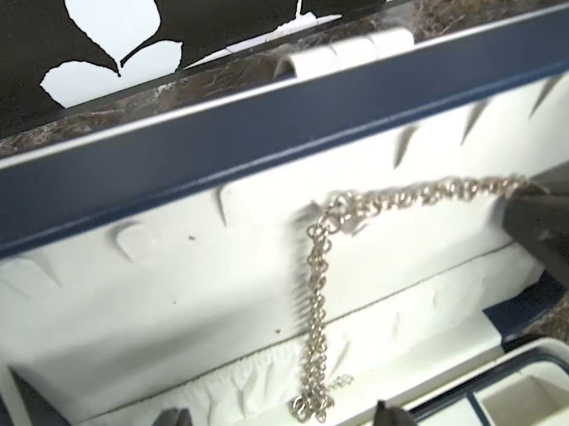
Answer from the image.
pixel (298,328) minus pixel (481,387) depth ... -4.2 cm
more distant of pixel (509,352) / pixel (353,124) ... pixel (509,352)
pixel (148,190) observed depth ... 9.1 cm
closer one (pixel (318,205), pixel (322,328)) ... pixel (318,205)
